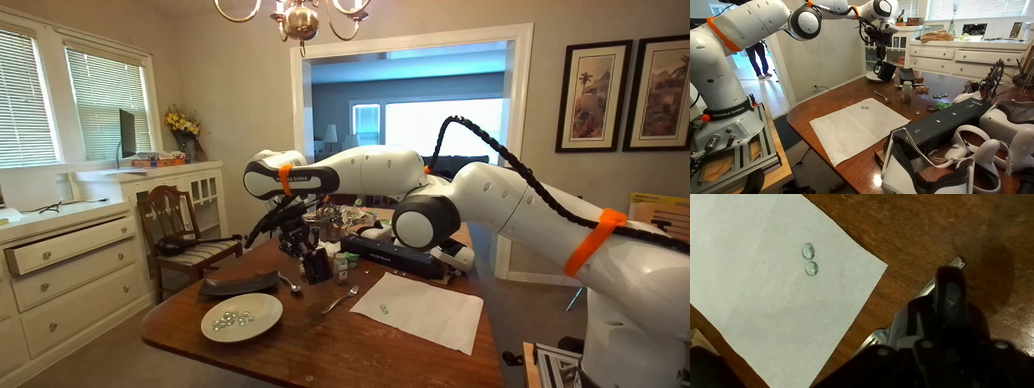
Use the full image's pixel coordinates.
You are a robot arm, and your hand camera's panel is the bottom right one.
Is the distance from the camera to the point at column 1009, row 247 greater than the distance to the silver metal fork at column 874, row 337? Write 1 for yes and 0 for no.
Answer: 0
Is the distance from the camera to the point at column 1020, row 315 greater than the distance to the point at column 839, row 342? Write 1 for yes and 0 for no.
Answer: 0
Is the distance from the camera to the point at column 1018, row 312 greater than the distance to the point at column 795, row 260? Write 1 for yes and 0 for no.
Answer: 0
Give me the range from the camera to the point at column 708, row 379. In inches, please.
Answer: The camera is 19.5 in from the point at column 708, row 379.
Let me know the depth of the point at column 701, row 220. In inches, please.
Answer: 19.0 in or so.
